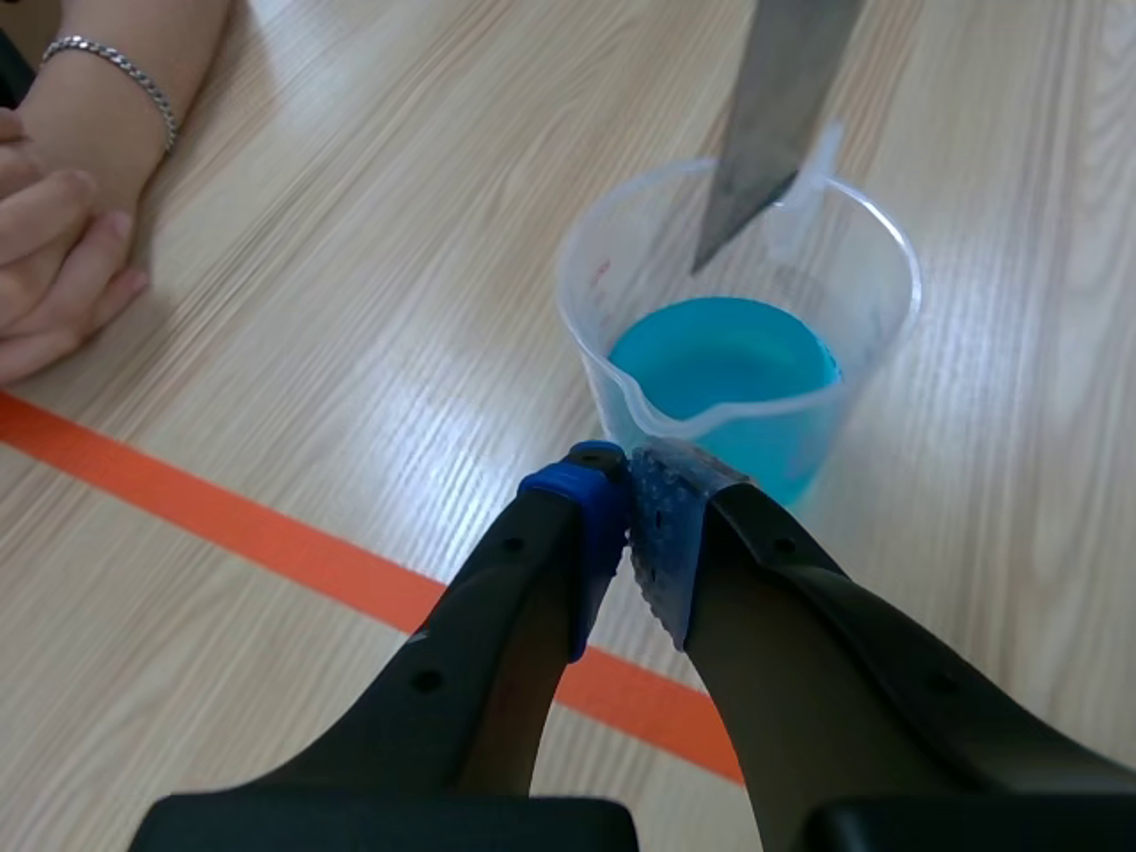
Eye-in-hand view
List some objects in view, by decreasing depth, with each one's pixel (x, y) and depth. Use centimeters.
- silver chain bracelet: [68, 43]; 35.7 cm
- clear plastic beaker: [826, 256]; 21.2 cm
- orange tape strip: [670, 716]; 20.8 cm

